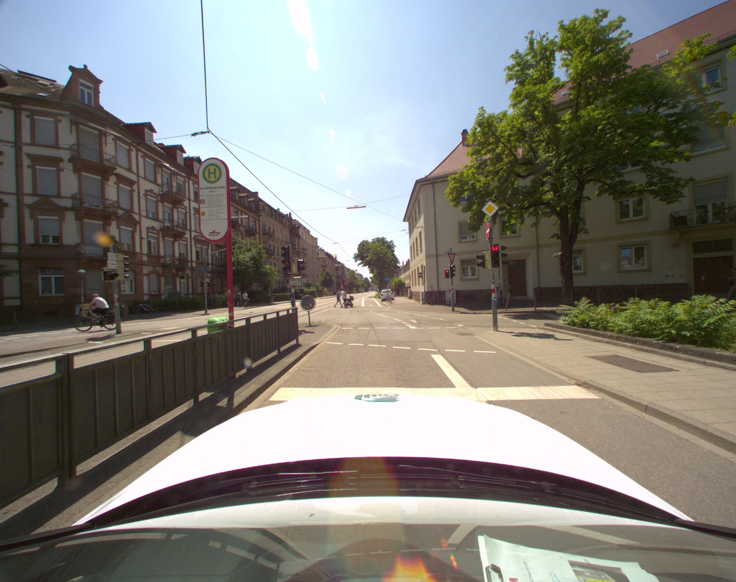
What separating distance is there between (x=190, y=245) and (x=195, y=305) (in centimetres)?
894

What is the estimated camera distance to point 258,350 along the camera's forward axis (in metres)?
5.36

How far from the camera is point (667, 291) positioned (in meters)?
15.9

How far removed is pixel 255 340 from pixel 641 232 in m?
22.0

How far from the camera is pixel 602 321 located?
764cm

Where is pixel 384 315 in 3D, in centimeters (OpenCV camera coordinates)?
(65, 152, 1600)

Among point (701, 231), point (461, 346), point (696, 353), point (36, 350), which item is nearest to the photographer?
point (696, 353)

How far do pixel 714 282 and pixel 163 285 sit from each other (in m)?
42.1

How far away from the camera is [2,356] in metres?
7.38

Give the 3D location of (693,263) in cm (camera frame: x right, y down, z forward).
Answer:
(1785, -140, 1533)

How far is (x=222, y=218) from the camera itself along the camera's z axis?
459cm

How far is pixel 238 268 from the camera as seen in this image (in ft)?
113

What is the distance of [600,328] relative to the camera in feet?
24.9

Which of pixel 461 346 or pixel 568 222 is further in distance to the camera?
pixel 568 222

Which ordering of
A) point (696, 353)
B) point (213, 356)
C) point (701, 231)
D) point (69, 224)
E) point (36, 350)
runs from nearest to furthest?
point (213, 356), point (696, 353), point (36, 350), point (701, 231), point (69, 224)

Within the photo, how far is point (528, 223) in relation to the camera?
20010 mm

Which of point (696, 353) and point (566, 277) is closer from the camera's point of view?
point (696, 353)

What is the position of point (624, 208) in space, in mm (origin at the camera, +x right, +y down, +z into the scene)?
(15886, -5024, 17424)

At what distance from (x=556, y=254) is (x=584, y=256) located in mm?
4133

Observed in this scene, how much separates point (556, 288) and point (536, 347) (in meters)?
15.2

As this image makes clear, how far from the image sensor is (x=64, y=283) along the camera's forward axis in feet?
67.5

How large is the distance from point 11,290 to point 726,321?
1404 inches

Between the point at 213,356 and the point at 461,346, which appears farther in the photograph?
the point at 461,346
